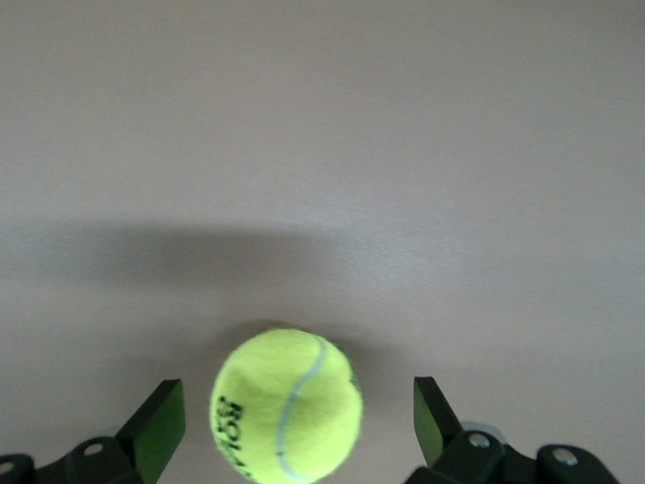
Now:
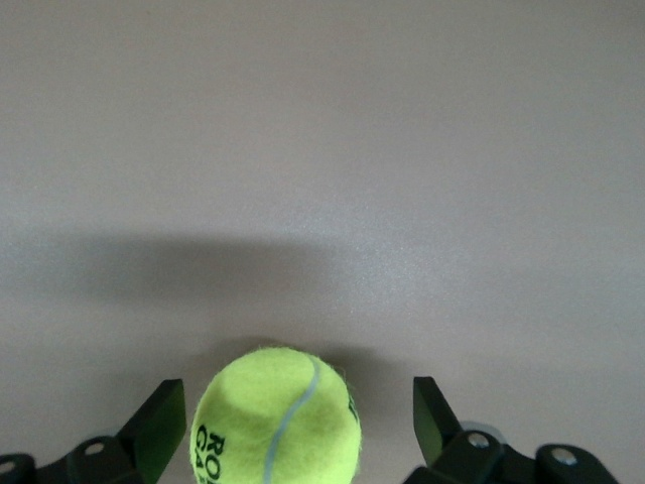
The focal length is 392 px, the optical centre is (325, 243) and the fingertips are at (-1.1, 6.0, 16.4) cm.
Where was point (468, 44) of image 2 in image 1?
[460, 46]
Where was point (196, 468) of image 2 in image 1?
[216, 433]
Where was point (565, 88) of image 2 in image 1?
[554, 86]
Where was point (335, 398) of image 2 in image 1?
[339, 372]
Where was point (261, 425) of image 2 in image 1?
[274, 394]
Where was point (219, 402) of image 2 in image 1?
[235, 375]
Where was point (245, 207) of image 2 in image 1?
[253, 200]
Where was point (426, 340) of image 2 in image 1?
[422, 322]
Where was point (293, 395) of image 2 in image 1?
[301, 369]
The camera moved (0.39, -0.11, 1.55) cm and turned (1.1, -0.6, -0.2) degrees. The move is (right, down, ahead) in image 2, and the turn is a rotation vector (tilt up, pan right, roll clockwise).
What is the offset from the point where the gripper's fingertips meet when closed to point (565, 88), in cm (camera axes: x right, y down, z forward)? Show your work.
Same point in image 1: (554, 86)
Lens distortion: small
Corrected for the turn = (554, 86) rotated by (-1.1, 0.6, 0.2) degrees = (558, 95)
Shift in x = 558 - 565 = -7 px, too small to triangulate
Depth ≈ 21.6 cm
Right of the camera ≈ 13.5 cm
Down from the camera ≈ -8.7 cm
From the fingertips = (right, down, depth) - fingertips = (13.5, -8.7, 21.6) - (-1.1, 6.0, 16.4) = (14.6, -14.7, 5.2) cm
Is that point where the fingertips would close? no
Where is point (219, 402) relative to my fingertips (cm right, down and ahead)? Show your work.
Same point in image 1: (235, 375)
Lens distortion: small
Corrected for the turn = (235, 375) rotated by (-1.1, 0.6, 0.2) degrees = (238, 383)
Shift in x = 238 - 219 = 19 px
Pixels from centre = 238 - 325 = -87 px
Depth = (focal length * move right - pixels from centre * move ahead) / shift = (392 * 0.39 - (-87) * 1.55) / 19 = (152.88 - (-134.85)) / 19 = 287.73 / 19 = 15.1 cm
Right of the camera = (x - centre x) * depth / focal length = (219 - 325) * 15.1 / 392 = -4.1 cm
Down from the camera = (y - centre y) * depth / focal length = (402 - 243) * 15.1 / 392 = 6.1 cm
From the fingertips = (right, down, depth) - fingertips = (-4.1, 6.1, 15.1) - (-1.1, 6.0, 16.4) = (-3.0, 0.1, -1.3) cm
Is that point where the fingertips would close? maybe
